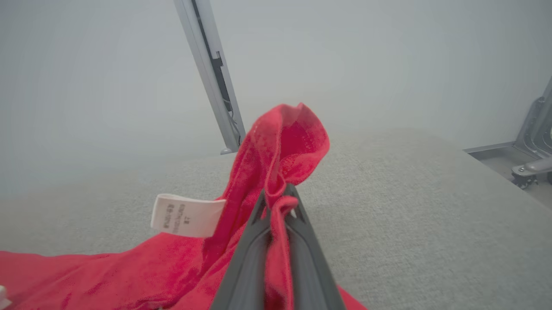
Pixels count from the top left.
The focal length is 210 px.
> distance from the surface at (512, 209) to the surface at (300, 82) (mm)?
About 508 mm
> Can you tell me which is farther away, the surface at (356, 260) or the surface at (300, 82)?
The surface at (300, 82)
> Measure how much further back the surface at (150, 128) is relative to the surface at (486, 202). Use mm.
About 425 mm
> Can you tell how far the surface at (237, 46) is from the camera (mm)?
About 532 mm
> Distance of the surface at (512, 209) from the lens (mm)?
About 187 mm
